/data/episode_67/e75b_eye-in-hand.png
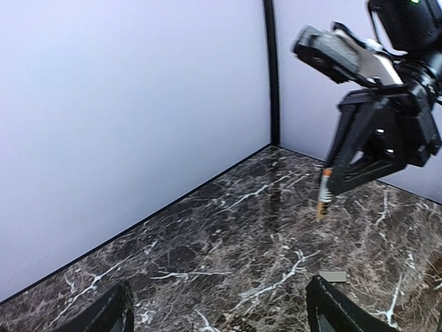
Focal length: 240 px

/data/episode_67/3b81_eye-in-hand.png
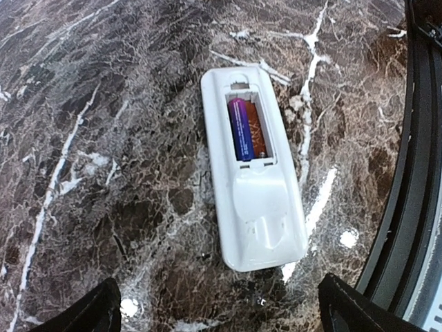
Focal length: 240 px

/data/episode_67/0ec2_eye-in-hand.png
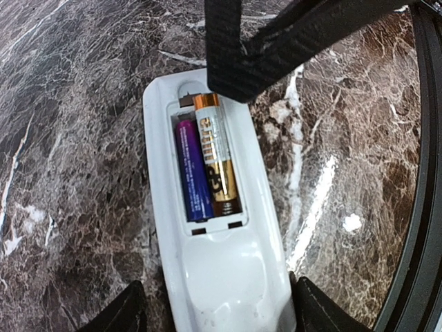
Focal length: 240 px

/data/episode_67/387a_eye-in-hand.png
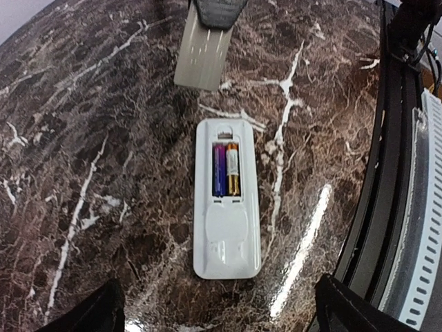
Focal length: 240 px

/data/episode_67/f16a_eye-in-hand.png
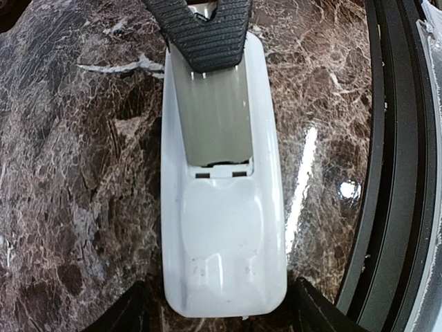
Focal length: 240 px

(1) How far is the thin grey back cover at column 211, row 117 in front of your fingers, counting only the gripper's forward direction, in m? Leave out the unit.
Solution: 0.012
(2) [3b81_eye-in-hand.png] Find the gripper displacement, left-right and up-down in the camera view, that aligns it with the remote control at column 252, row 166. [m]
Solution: right 0.018 / up 0.035
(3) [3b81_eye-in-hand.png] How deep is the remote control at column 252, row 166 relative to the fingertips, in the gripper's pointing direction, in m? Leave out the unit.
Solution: 0.055
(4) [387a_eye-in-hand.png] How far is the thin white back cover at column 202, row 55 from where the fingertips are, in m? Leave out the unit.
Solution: 0.110
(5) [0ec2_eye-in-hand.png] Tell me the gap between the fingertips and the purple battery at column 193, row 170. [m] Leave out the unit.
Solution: 0.054
